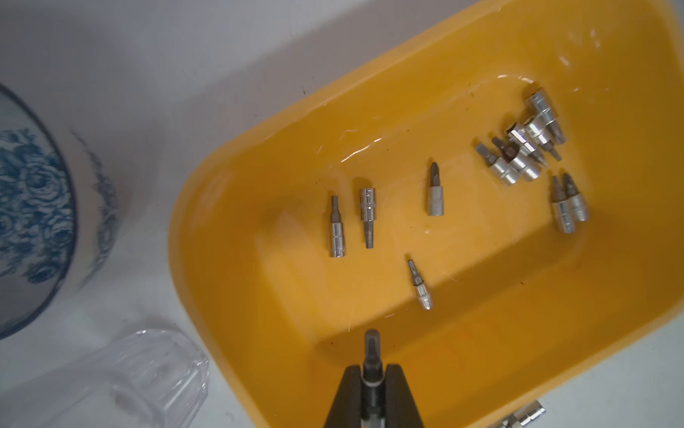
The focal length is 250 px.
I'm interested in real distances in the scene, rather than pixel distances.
Q1. how far is it the point at (280, 408) to the point at (50, 352)
Round it.
A1. Around 0.17 m.

Q2. How much distance separates the camera from the point at (71, 363)? Round it.
A2. Around 0.18 m.

Q3. How far away from the viewer does the point at (50, 352) sit? Round it.
A3. Around 0.18 m.

Q4. distance camera the point at (578, 109)
Round it.
A4. Around 0.16 m.

Q5. Camera-to-point at (621, 120) range? Round it.
A5. Around 0.15 m.

Q6. Depth check: is the point at (280, 408) in front of the point at (402, 192) from the camera's point of view? Reply YES or NO.
A6. YES.

